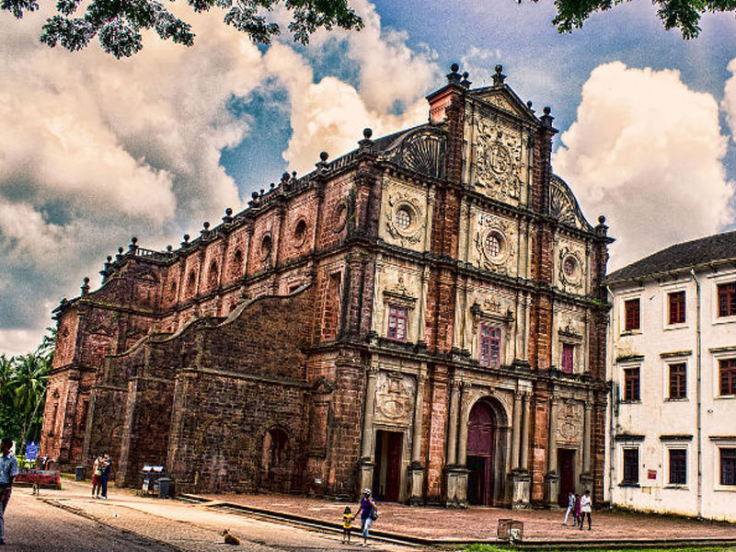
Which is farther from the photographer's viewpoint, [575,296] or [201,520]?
[575,296]

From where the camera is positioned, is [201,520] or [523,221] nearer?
[201,520]

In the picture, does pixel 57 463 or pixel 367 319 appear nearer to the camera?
pixel 367 319

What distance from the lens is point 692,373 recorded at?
108 ft

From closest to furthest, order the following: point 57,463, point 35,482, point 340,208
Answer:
point 35,482 → point 340,208 → point 57,463

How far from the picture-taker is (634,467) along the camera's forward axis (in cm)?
3469

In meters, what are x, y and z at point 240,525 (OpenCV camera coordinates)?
(-3.16, 6.20, 19.41)

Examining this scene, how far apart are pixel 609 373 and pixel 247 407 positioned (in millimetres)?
17769

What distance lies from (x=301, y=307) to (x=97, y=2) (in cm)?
2099

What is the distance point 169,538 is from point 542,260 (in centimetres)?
2351

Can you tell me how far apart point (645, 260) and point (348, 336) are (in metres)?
18.1

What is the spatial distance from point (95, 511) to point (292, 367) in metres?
11.1

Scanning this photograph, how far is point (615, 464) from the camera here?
35.4 meters

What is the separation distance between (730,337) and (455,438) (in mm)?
12013

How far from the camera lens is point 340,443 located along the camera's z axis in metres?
27.5

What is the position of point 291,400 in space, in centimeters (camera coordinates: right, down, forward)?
(-289, 469, 2939)

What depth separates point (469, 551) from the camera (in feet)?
53.7

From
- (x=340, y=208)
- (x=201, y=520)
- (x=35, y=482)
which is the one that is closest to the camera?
(x=201, y=520)

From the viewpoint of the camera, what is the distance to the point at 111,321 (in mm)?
46312

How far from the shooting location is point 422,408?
29.8 metres

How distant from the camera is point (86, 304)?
45.9m

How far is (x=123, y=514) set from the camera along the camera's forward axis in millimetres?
19484

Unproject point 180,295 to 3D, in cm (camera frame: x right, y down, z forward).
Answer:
(-1078, 114, 4500)
